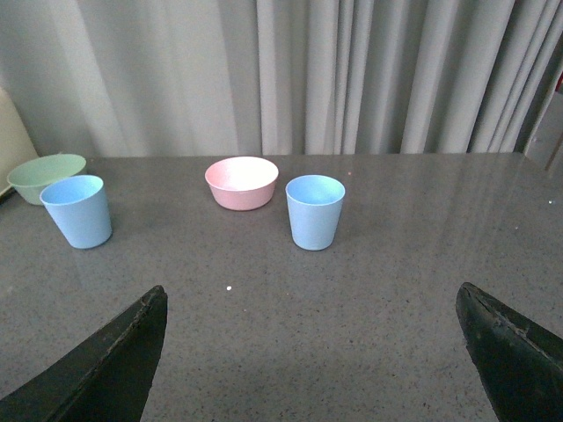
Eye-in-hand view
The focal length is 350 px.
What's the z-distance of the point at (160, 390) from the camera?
0.315 metres.

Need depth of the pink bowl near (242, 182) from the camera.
0.632 metres.

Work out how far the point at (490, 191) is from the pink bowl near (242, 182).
0.438 metres.

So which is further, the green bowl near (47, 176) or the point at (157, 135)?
The point at (157, 135).

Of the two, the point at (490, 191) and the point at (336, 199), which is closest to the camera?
The point at (336, 199).

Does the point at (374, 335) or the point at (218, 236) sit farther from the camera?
The point at (218, 236).

